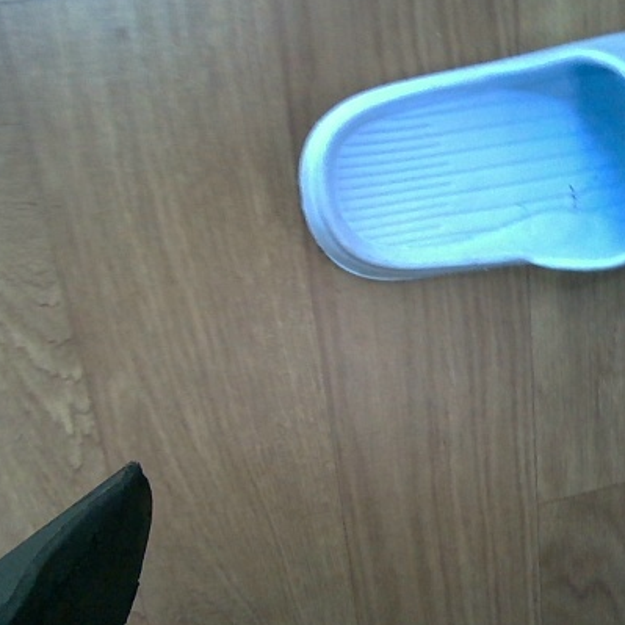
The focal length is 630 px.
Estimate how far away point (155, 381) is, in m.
0.29
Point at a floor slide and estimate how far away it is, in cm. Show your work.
Pixel: (563, 149)
Opposite edges: (541, 51), (584, 269)
Size in pixels = sqrt((584 - 541)^2 + (269 - 51)^2) = 222 px
Physical size ≈ 9.1 cm
Distance from the camera = focal length * physical size / size in pixels = 630 * 9.1 / 222 = 25.8 cm
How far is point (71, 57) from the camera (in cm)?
25.1
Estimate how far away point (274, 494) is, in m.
0.31
